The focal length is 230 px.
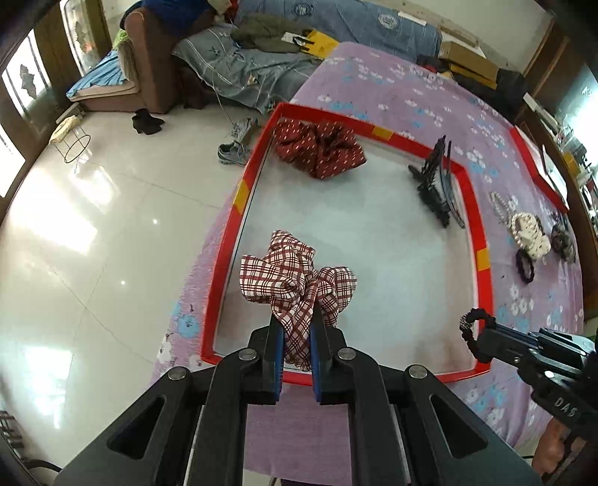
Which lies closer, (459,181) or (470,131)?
(459,181)

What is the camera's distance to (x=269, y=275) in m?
0.110

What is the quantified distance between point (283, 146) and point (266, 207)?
2.21 inches

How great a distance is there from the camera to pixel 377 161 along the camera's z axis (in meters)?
0.241

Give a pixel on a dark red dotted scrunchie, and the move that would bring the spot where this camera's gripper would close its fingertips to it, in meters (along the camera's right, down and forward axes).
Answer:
(320, 148), offset (0.021, -0.130, 0.070)

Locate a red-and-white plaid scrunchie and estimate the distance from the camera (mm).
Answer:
(295, 277), 112 mm

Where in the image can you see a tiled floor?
[93,224]

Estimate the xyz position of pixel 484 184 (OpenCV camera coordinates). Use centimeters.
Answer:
(31.8, -11.1, 28.3)

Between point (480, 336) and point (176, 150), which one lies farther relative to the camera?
point (176, 150)

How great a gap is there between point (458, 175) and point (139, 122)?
1.788 m

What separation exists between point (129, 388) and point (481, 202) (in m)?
1.340

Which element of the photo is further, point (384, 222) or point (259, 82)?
point (259, 82)

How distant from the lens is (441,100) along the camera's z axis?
377mm

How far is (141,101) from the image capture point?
3.845ft

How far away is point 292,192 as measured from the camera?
0.208m

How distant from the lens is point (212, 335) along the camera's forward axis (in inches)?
5.93

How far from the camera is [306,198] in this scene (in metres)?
0.207

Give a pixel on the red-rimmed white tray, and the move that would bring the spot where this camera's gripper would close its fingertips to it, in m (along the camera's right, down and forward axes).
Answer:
(480, 239), offset (0.216, -0.047, 0.078)

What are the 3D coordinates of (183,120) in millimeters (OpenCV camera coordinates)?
(-806, -910, 1293)

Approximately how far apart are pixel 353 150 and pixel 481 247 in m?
0.185

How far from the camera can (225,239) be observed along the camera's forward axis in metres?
0.160
